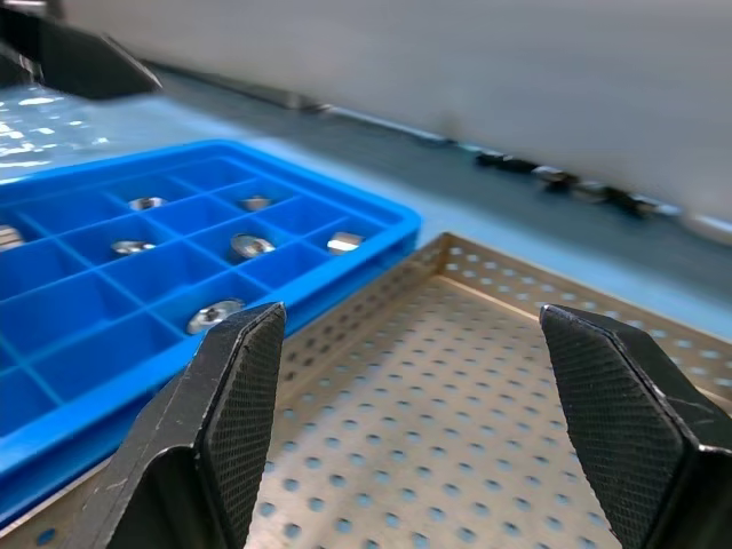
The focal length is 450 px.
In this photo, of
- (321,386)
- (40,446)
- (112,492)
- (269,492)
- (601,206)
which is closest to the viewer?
(112,492)

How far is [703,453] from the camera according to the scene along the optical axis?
5.7 centimetres

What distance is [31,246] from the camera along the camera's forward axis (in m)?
0.260

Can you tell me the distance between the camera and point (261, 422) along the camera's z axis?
0.082 meters

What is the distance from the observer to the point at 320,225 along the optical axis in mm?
363

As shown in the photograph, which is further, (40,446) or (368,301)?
(368,301)

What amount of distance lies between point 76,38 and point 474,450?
257 millimetres

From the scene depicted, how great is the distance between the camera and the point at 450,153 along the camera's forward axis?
65.8 centimetres

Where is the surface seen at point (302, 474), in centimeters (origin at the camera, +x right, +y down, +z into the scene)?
(-2.5, 8.9, 20.2)

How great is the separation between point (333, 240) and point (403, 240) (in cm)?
5.1

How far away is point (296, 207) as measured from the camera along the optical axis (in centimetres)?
36.6

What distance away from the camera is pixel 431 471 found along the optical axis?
20.8 centimetres

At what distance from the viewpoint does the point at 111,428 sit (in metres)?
0.159

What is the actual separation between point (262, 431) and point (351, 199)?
28.6 cm

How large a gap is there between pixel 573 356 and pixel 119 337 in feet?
0.675

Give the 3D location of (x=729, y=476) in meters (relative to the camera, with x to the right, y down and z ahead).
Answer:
(0.047, 0.025, 0.057)

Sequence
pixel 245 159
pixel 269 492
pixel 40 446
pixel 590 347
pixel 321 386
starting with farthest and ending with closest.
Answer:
1. pixel 245 159
2. pixel 321 386
3. pixel 269 492
4. pixel 40 446
5. pixel 590 347

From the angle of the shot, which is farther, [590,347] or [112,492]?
[590,347]

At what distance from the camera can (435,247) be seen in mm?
340

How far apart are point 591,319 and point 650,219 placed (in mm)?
537

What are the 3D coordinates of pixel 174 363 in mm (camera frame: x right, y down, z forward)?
(-72, 34, 174)

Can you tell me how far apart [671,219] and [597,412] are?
57.0cm

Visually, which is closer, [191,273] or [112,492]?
[112,492]
